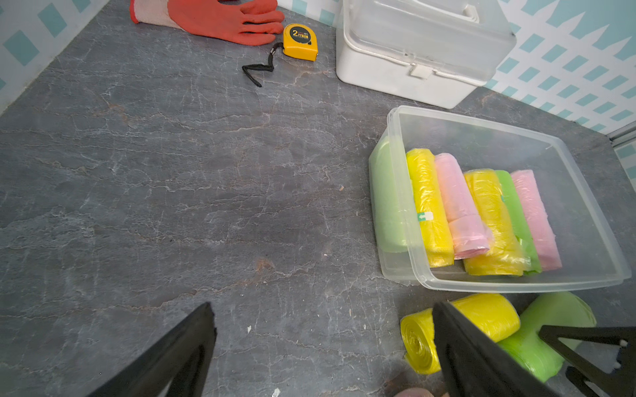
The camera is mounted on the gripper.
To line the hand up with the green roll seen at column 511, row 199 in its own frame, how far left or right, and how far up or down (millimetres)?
279 millimetres to the right / 67 millimetres down
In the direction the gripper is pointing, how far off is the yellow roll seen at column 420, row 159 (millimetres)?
~223 millimetres
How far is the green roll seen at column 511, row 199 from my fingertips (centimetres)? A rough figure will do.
~36 centimetres
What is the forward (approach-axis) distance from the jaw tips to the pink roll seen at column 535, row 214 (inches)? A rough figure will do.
~9 inches
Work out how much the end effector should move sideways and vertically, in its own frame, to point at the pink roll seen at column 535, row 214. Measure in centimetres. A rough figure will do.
32 centimetres to the right / 9 centimetres down
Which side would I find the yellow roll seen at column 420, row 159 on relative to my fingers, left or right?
Right
